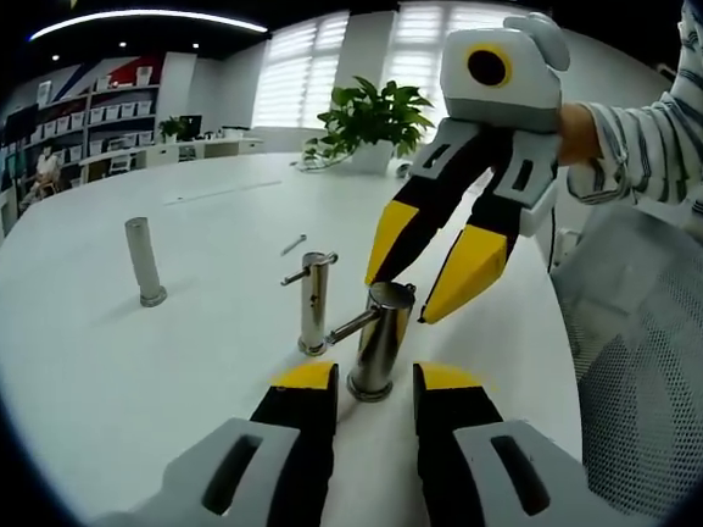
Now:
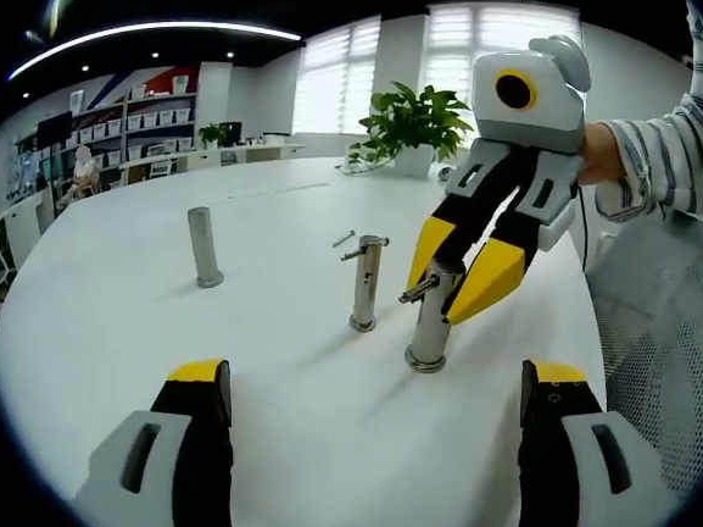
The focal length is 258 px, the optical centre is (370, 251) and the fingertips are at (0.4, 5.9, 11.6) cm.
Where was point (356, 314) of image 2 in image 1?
[304, 336]
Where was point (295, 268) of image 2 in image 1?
[241, 281]
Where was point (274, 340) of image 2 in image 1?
[217, 368]
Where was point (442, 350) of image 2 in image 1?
[387, 377]
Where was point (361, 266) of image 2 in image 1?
[306, 288]
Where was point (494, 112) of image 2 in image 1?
[464, 90]
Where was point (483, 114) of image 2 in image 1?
[452, 92]
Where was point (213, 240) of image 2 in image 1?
[153, 254]
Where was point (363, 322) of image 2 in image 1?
[313, 346]
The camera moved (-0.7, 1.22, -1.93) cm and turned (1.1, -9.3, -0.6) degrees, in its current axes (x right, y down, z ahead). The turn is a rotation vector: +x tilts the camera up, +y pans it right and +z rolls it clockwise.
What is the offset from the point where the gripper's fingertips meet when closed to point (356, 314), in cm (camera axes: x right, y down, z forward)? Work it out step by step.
Match in image 1: (304, 336)
Lens distortion: too large to triangulate
Depth by eye: about 16.7 cm
Right of the camera = (x - centre x) * depth / focal length = (356 - 370) * 16.7 / 258 = -0.9 cm
Down from the camera = (y - centre y) * depth / focal length = (314 - 251) * 16.7 / 258 = 4.1 cm
From the fingertips = (right, down, depth) - fingertips = (-0.9, 4.1, 16.7) - (0.4, 5.9, 11.6) = (-1.3, -1.8, 5.1) cm
Between the fingers? no
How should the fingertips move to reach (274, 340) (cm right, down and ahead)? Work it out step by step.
Match in image 1: (217, 368)
Lens distortion: too large to triangulate
Depth by eye: about 14.9 cm
Right of the camera: about -6.1 cm
Down from the camera: about 5.6 cm
From the fingertips = (right, down, depth) - fingertips = (-6.1, 5.6, 14.9) - (0.4, 5.9, 11.6) = (-6.5, -0.3, 3.3) cm
Between the fingers? no
